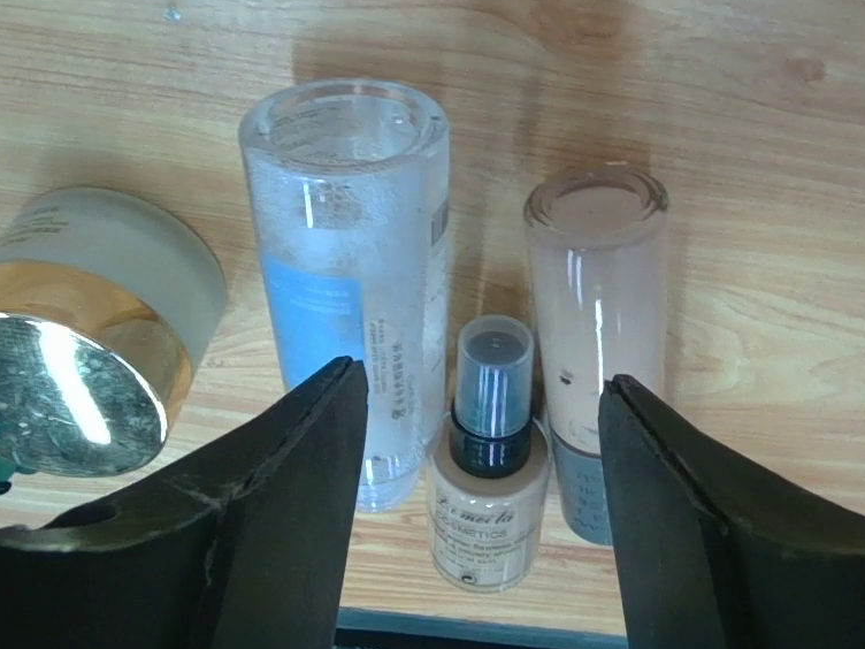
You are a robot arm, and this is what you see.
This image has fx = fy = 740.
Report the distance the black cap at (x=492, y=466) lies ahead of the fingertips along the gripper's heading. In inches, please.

~0.5 in

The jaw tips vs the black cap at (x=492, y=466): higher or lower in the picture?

higher

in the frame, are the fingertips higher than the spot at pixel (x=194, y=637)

yes

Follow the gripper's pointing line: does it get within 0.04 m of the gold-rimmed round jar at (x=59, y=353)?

no

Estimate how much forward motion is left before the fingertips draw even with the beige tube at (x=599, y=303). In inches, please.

~1.0 in

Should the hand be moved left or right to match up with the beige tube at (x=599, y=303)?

right

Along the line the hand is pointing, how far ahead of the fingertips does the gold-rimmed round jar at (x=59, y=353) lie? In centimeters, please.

~1.2 cm

